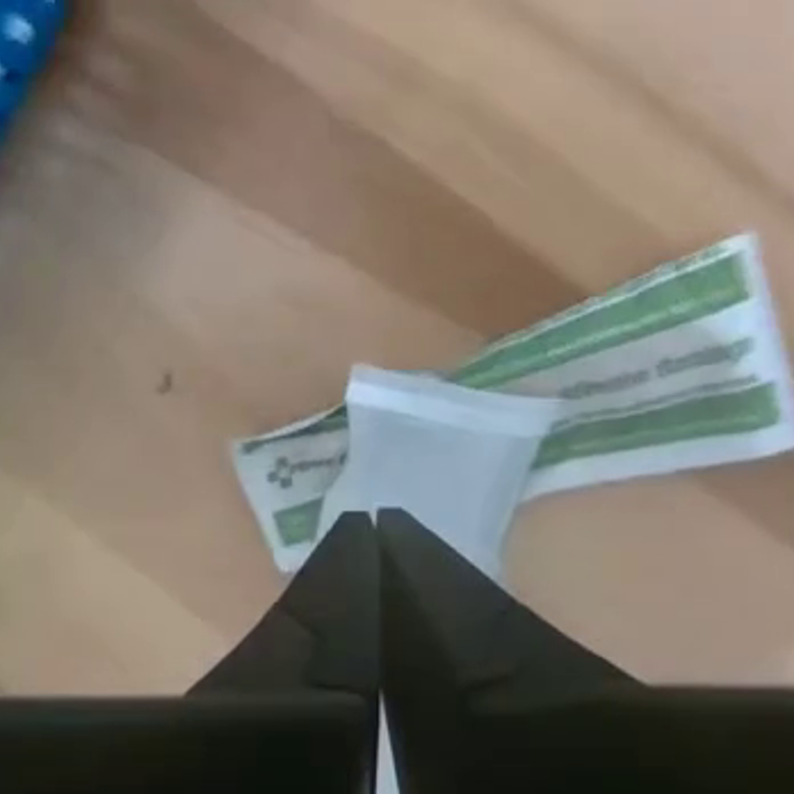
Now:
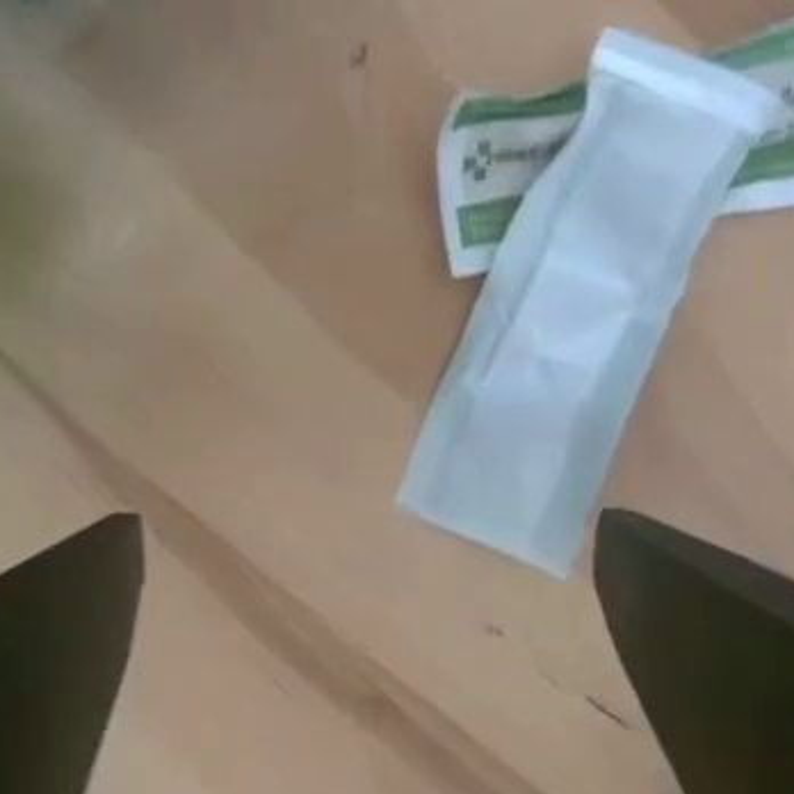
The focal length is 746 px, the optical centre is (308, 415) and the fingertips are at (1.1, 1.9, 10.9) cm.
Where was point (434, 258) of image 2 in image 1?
[262, 553]
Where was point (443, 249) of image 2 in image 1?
[266, 548]
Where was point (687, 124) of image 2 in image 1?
[454, 437]
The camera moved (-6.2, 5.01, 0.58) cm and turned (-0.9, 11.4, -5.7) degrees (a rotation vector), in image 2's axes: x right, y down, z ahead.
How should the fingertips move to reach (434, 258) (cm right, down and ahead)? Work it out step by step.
Same point in image 1: (262, 553)
Lens distortion: small
Corrected for the turn = (262, 553) rotated by (0.9, -11.4, 5.7) degrees = (96, 533)
Disparity in x = 96 - 434 = -338 px
Pixels from centre = 96 - 308 = -212 px
Depth = (focal length * move right - pixels from centre * move ahead) / disparity = (746 * (-6.2) - (-212) * 0.58) / (-338) = (-4625.2 - (-122.96)) / (-338) = -4502.24 / (-338) = 13.3 cm
Right of the camera = (x - centre x) * depth / focal length = (434 - 308) * 13.3 / 746 = 2.2 cm
Down from the camera = (y - centre y) * depth / focal length = (258 - 415) * 13.3 / 746 = -2.8 cm
From the fingertips = (right, down, depth) - fingertips = (2.2, -2.8, 13.3) - (1.1, 1.9, 10.9) = (1.1, -4.7, 2.4) cm
Between the fingers? no
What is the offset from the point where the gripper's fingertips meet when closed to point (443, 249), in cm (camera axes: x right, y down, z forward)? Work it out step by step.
Same point in image 1: (266, 548)
Lens distortion: small
Corrected for the turn = (266, 548) rotated by (0.9, -11.4, 5.7) degrees = (101, 528)
Disparity in x = 101 - 443 = -342 px
Pixels from centre = 101 - 308 = -207 px
Depth = (focal length * move right - pixels from centre * move ahead) / disparity = (746 * (-6.2) - (-207) * 0.58) / (-342) = (-4625.2 - (-120.06)) / (-342) = -4505.14 / (-342) = 13.2 cm
Right of the camera = (x - centre x) * depth / focal length = (443 - 308) * 13.2 / 746 = 2.4 cm
Down from the camera = (y - centre y) * depth / focal length = (249 - 415) * 13.2 / 746 = -2.9 cm
From the fingertips = (right, down, depth) - fingertips = (2.4, -2.9, 13.2) - (1.1, 1.9, 10.9) = (1.3, -4.8, 2.3) cm
Between the fingers? no
